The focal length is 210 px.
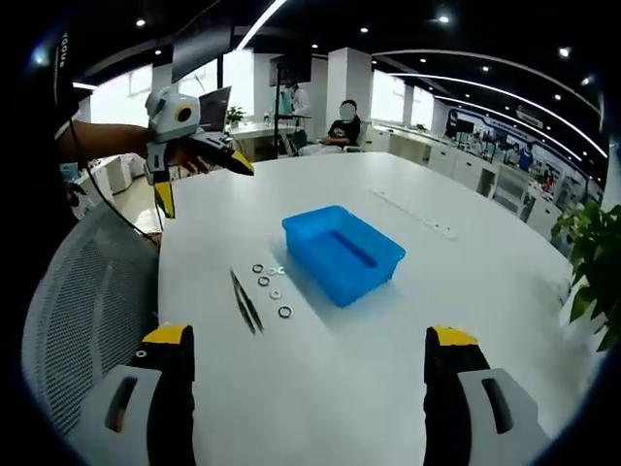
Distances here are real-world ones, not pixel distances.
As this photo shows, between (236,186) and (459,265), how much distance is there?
62.2 centimetres

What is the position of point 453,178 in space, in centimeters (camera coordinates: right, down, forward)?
(176.3, -73.4, 204.3)

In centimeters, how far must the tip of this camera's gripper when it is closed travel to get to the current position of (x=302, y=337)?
11.1

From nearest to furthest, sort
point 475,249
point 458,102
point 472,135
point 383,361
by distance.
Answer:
point 383,361 → point 475,249 → point 472,135 → point 458,102

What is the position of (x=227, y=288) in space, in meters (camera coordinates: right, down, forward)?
(-0.122, 0.075, 0.273)

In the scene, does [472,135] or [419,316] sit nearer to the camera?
[419,316]

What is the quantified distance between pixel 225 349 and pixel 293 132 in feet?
8.221

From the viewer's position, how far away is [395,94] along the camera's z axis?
410.9 cm

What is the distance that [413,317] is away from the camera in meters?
0.241

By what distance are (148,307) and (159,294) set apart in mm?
32

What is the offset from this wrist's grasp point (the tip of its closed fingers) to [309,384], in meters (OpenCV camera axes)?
(-0.007, 0.090, 0.046)

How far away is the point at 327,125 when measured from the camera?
4.043 metres

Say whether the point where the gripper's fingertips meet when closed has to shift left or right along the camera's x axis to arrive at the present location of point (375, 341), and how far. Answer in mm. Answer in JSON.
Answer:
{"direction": "right", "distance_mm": 73}

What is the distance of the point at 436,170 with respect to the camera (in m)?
2.217

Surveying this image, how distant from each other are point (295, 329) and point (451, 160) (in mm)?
2729

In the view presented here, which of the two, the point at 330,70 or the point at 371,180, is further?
the point at 330,70

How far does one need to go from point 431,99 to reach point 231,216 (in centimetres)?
681.7

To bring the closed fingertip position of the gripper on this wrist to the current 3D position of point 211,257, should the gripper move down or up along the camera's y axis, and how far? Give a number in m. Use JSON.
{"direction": "up", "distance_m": 0.026}

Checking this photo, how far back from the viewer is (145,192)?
7.896 ft

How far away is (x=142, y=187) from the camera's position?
2.602 metres

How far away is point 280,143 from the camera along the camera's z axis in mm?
2343

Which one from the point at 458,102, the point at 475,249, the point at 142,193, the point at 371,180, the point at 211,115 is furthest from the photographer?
the point at 458,102

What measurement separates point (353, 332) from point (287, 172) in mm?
605

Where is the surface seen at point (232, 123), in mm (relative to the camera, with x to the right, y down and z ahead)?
(-1192, -1694, 2573)

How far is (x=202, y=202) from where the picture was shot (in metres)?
0.501

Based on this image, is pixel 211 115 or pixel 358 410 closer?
pixel 358 410

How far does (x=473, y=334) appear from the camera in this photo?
20.4cm
